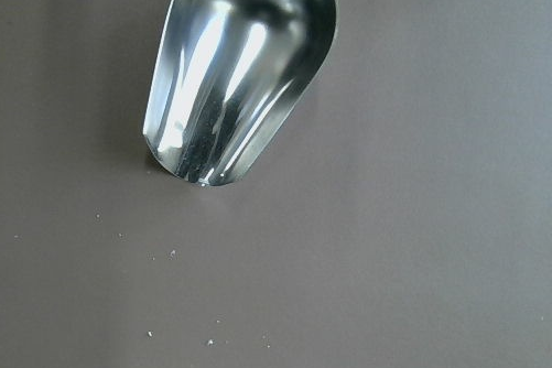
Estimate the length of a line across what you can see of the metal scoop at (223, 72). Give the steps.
Physical size: about 9.2 cm
Opposite edges: (155, 58), (307, 90)
Size in pixels = sqrt((307 - 155)^2 + (90 - 58)^2) = 155 px
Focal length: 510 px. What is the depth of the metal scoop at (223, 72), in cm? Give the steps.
Distance from the camera = focal length * physical size / size in pixels = 510 * 9.2 / 155 = 30.3 cm
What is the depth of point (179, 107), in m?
0.31
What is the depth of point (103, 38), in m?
0.33
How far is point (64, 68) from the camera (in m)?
0.33
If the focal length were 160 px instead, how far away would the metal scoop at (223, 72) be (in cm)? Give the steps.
Distance from the camera = focal length * physical size / size in pixels = 160 * 9.2 / 155 = 9.5 cm
